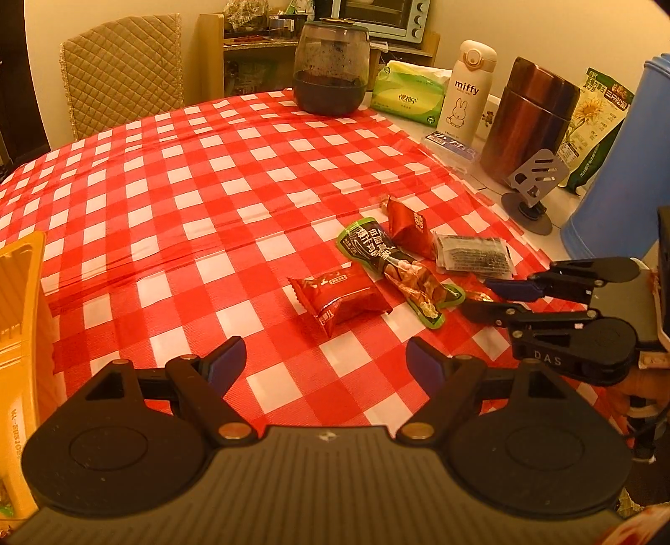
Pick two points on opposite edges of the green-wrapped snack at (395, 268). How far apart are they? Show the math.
True size ≈ 10.7 cm
Endpoints: (346, 227), (442, 307)
Size in pixels = √((442 - 346)² + (307 - 227)²) = 125 px
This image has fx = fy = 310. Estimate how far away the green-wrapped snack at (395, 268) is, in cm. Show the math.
Depth = focal length × true size / size in pixels = 310 × 10.7 / 125 = 26.5 cm
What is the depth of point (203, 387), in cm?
7.8
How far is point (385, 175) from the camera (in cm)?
36.8
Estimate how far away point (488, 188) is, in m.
0.398
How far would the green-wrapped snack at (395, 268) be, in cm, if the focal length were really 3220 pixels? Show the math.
Depth = focal length × true size / size in pixels = 3220 × 10.7 / 125 = 275.6 cm
